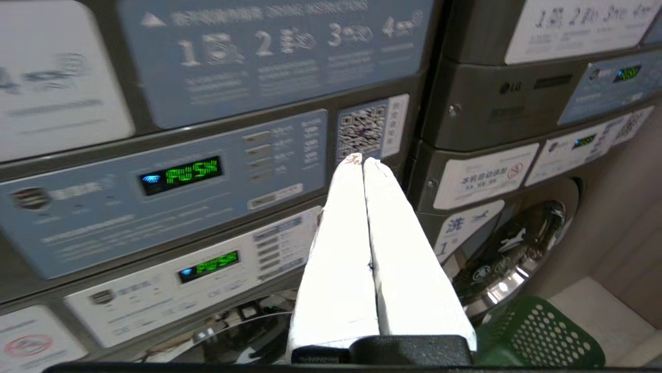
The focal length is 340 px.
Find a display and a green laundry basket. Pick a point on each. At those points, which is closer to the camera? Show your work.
Display: at (166, 179), depth ≈ 28.7 cm
Green laundry basket: at (529, 337), depth ≈ 96.8 cm
Comparison: 28.7 < 96.8
Closer: display
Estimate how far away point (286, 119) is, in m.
0.315
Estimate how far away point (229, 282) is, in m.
0.411
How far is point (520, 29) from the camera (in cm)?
39.0
